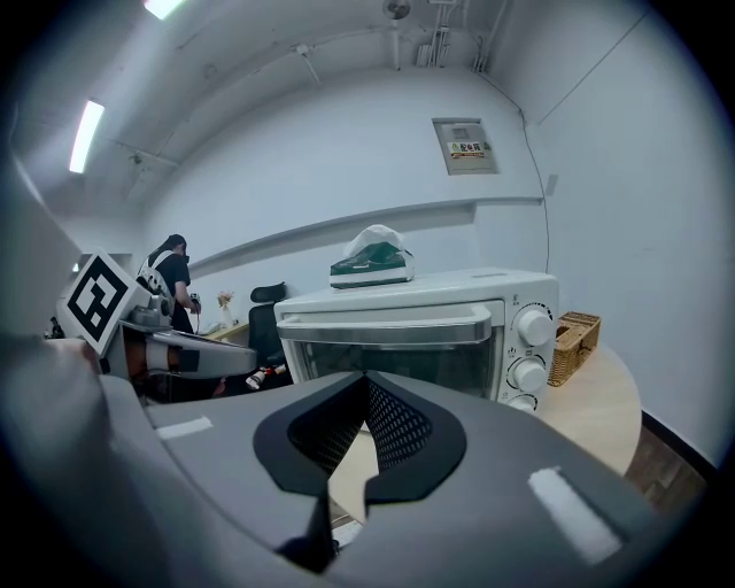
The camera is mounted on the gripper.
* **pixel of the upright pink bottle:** no upright pink bottle in this image
* **handle position in the image:** x=385, y=332
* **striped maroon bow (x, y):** not in the image
